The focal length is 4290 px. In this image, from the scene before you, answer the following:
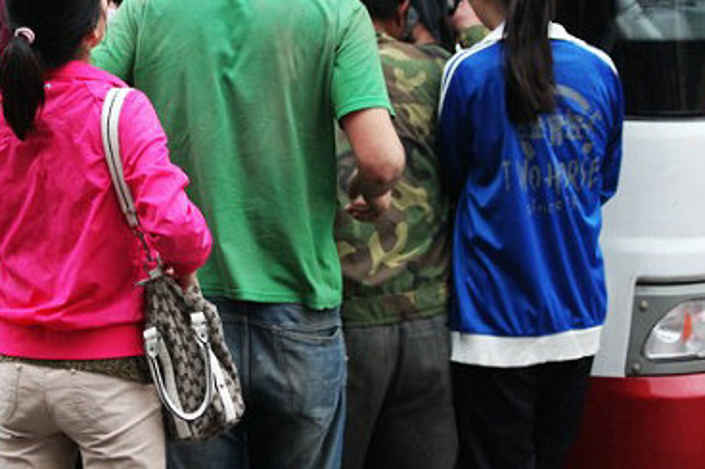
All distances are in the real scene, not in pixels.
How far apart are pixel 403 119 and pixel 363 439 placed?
2.51 ft

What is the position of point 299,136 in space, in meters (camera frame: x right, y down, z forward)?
(-0.11, -0.21, 9.16)

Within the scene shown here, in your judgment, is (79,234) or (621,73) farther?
(621,73)

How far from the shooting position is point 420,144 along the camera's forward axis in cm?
1005

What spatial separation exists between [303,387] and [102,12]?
3.06 feet

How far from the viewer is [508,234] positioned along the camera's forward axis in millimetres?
9971

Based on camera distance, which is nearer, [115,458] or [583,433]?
[115,458]

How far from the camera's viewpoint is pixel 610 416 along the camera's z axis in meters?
10.9

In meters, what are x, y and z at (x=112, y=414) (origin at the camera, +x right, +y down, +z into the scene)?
(-0.48, 0.36, 8.63)

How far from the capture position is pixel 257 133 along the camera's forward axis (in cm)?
910

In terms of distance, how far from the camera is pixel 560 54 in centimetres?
1009

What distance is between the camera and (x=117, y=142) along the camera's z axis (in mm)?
8499

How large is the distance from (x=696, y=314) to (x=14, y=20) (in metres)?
2.74

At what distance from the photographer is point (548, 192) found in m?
9.99

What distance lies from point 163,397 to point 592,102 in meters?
1.92

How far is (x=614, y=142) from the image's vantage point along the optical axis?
10279 millimetres

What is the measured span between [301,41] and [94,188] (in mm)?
726

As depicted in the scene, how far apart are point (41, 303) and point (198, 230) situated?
0.46 meters

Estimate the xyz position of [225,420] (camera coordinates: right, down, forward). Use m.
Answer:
(-0.26, 0.37, 8.64)

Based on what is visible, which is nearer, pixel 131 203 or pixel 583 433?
pixel 131 203

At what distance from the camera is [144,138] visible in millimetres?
8493
